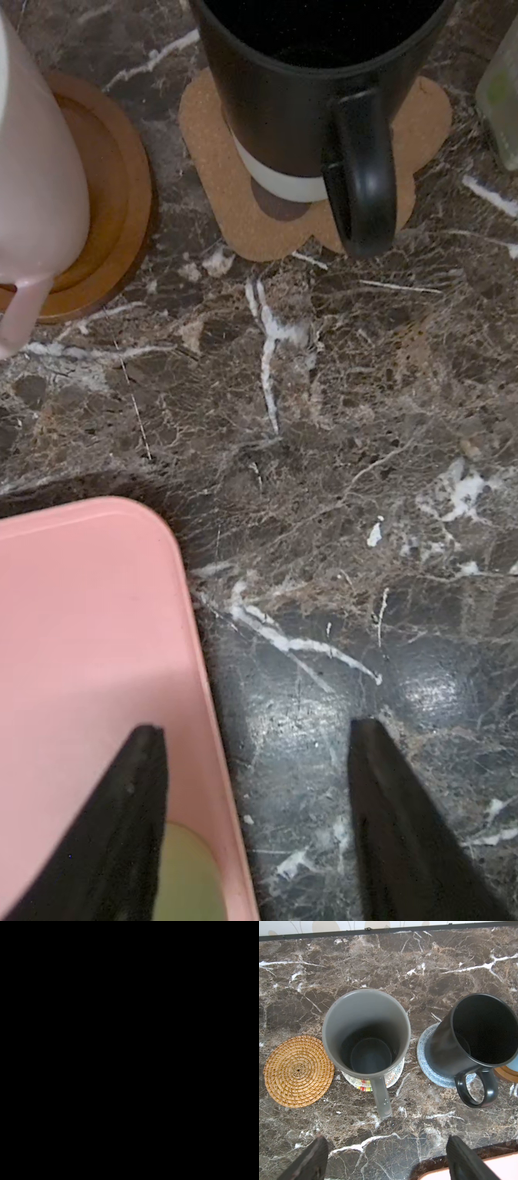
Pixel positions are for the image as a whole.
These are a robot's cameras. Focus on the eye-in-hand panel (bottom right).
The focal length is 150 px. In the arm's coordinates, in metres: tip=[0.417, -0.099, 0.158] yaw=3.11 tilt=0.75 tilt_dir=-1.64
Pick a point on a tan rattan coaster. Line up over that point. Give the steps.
Tan rattan coaster: pixel (298, 1071)
Spot straight below the gripper: (382, 1123)
Gap right in the picture ≈ -0.133 m
Gap up in the picture ≈ 0.074 m
Picture right, in the arm's axes = (cos(yaw), sin(yaw)) = (cos(3.11), sin(3.11)) = (-1.000, 0.032)
Picture up, in the arm's axes = (-sin(yaw), cos(yaw)) = (-0.032, -1.000)
Move = gap right · picture right + gap up · picture up = -0.133 · (-1.000, 0.032) + 0.074 · (-0.032, -1.000) = (0.131, -0.078) m
Goal = tip + move = (0.417, -0.099) + (0.131, -0.078) = (0.548, -0.177) m
Length of the move = √(0.131² + (-0.078)²) = 0.152 m
Lined up before the move (within 0.02 m)? 0.152 ≥ 0.02, so no
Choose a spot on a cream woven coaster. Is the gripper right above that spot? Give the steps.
Cream woven coaster: pixel (393, 1080)
Spot straight below the gripper: (382, 1123)
Gap right in the picture ≈ 0.016 m
Gap up in the picture ≈ 0.062 m
Picture right, in the arm's axes = (cos(yaw), sin(yaw)) = (cos(3.11), sin(3.11)) = (-1.000, 0.032)
Picture up, in the arm's axes = (-sin(yaw), cos(yaw)) = (-0.032, -1.000)
Move = gap right · picture right + gap up · picture up = 0.016 · (-1.000, 0.032) + 0.062 · (-0.032, -1.000) = (-0.018, -0.061) m
Goal = tip + move = (0.417, -0.099) + (-0.018, -0.061) = (0.399, -0.160) m
Length of the move = √((-0.018)² + (-0.061)²) = 0.064 m
Lined up (within 0.02 m)? 0.064 ≥ 0.02, so no
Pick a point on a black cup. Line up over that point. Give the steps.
Black cup: pixel (479, 1032)
Spot straight below the gripper: (382, 1123)
Gap right in the picture ≈ 0.139 m
Gap up in the picture ≈ 0.119 m
Picture right, in the arm's axes = (cos(yaw), sin(yaw)) = (cos(3.11), sin(3.11)) = (-1.000, 0.032)
Picture up, in the arm's axes = (-sin(yaw), cos(yaw)) = (-0.032, -1.000)
Move = gap right · picture right + gap up · picture up = 0.139 · (-1.000, 0.032) + 0.119 · (-0.032, -1.000) = (-0.143, -0.115) m
Goal = tip + move = (0.417, -0.099) + (-0.143, -0.115) = (0.274, -0.214) m
Length of the move = √((-0.143)² + (-0.115)²) = 0.184 m
Lined up before the move (within 0.02 m)? 0.184 ≥ 0.02, so no
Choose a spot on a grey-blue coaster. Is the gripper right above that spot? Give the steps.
Grey-blue coaster: pixel (427, 1061)
Spot straight below the gripper: (382, 1123)
Gap right in the picture ≈ 0.072 m
Gap up in the picture ≈ 0.090 m
Picture right, in the arm's axes = (cos(yaw), sin(yaw)) = (cos(3.11), sin(3.11)) = (-1.000, 0.032)
Picture up, in the arm's axes = (-sin(yaw), cos(yaw)) = (-0.032, -1.000)
Move = gap right · picture right + gap up · picture up = 0.072 · (-1.000, 0.032) + 0.090 · (-0.032, -1.000) = (-0.075, -0.088) m
Goal = tip + move = (0.417, -0.099) + (-0.075, -0.088) = (0.342, -0.187) m
Length of the move = √((-0.075)² + (-0.088)²) = 0.116 m
Lined up (within 0.02 m)? 0.116 ≥ 0.02, so no
